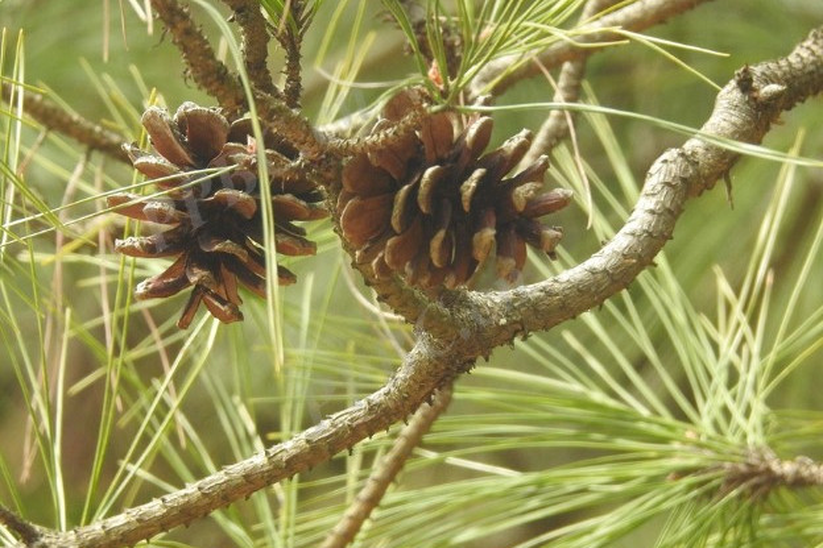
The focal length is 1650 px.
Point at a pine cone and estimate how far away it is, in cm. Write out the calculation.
Pixel: (446, 200)
Edge pixels: (340, 195), (565, 206)
Size in pixels = sqrt((565 - 340)^2 + (206 - 195)^2) = 225 px
True size ≈ 5.8 cm
Depth = focal length * true size / size in pixels = 1650 * 5.8 / 225 = 42.5 cm
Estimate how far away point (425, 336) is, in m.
0.433
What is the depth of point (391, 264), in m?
0.417
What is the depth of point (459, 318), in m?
0.430
